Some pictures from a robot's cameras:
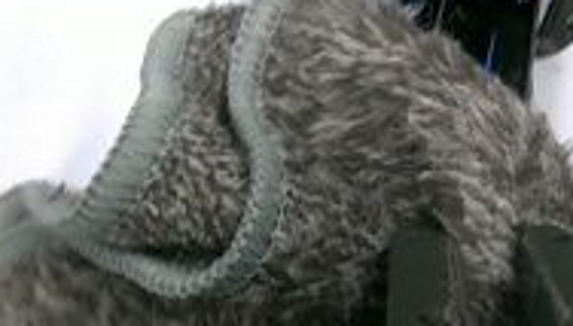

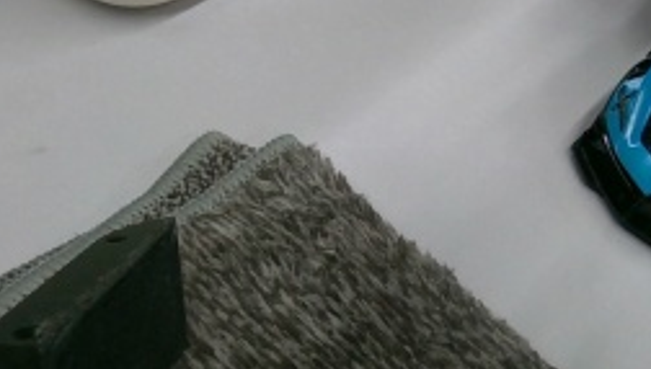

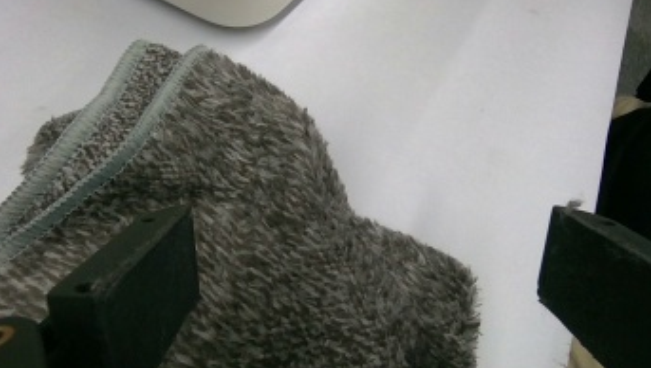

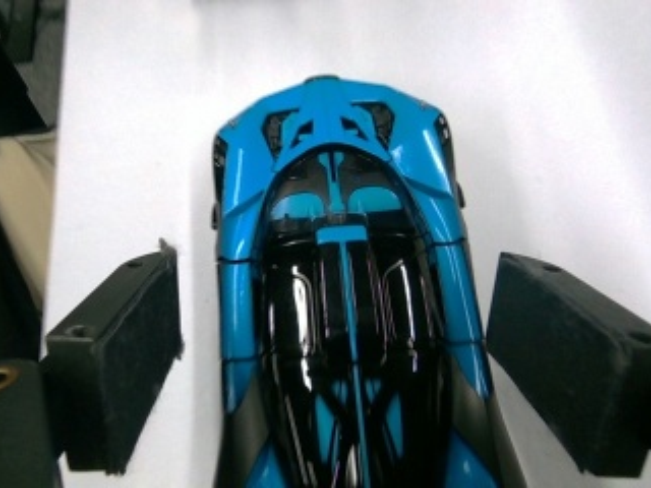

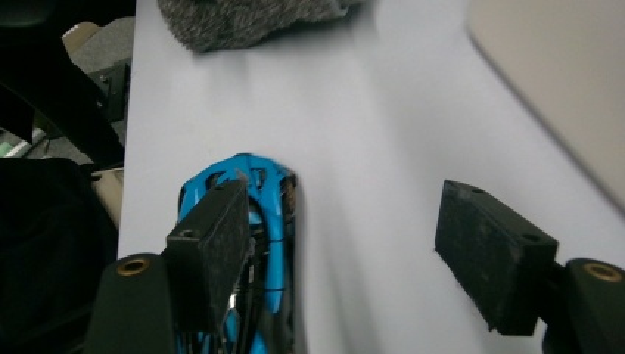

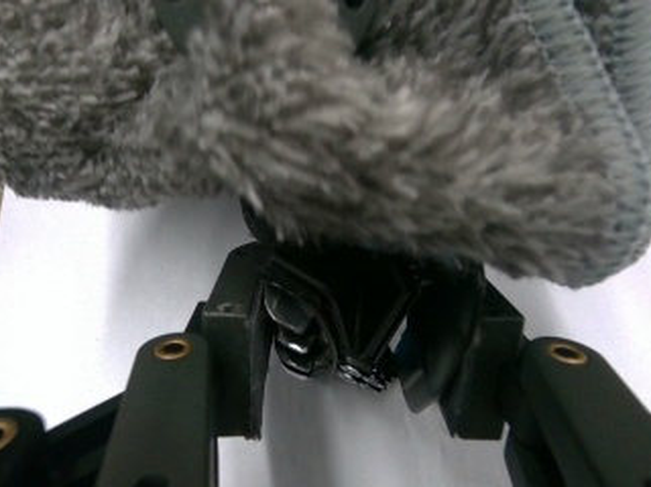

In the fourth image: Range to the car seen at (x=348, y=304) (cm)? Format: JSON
{"result_cm": 10.2}
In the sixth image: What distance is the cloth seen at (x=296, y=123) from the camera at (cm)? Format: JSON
{"result_cm": 4.9}
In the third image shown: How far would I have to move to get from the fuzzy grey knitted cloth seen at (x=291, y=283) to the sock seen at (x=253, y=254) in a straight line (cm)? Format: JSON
{"result_cm": 1.4}
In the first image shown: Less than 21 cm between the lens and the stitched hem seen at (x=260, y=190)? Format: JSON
{"result": true}
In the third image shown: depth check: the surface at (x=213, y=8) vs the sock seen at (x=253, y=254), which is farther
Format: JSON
{"result": "surface at (x=213, y=8)"}
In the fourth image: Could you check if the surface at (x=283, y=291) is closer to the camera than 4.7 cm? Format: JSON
{"result": false}
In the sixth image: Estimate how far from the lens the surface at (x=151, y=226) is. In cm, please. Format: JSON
{"result_cm": 14.0}
